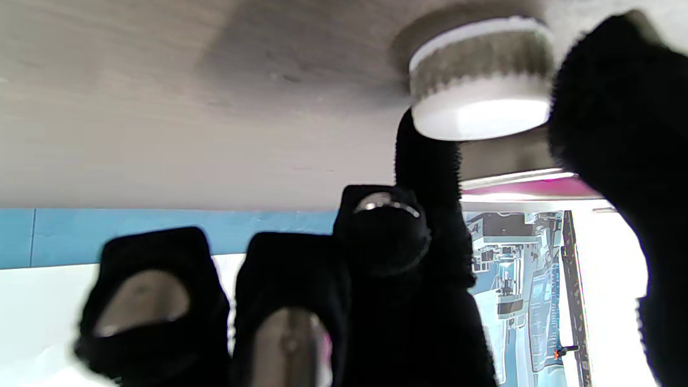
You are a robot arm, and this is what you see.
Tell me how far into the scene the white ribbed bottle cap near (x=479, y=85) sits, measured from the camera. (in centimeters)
Around 7.4 cm.

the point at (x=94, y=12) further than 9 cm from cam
no

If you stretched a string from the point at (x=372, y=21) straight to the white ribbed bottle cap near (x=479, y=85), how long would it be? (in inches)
Looks like 1.1 in.

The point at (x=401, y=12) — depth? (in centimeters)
It's 6.2 cm away.

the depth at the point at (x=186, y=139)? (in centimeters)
Looks like 13.3 cm.

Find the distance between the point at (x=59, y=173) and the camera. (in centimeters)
I'd say 18.5 cm.

